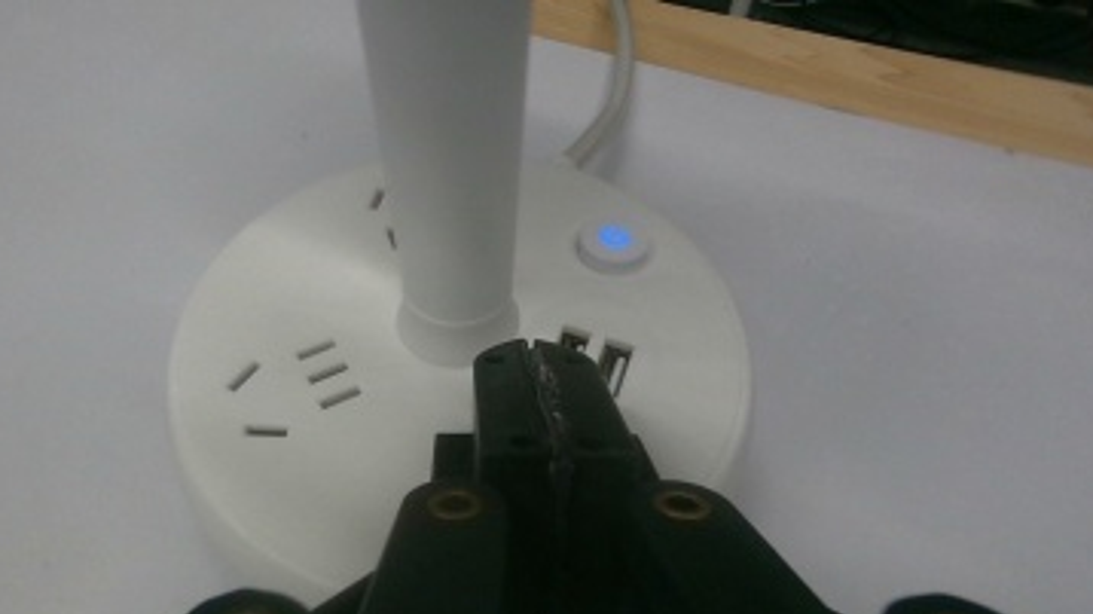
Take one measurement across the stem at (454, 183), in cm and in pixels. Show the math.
Physical span ~ 2.1 cm
Endpoints: (383, 183), (517, 183)
Span in the image = 517 - 383 = 134 px
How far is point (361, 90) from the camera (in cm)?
24.3
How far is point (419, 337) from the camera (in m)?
0.128
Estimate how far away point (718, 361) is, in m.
0.128
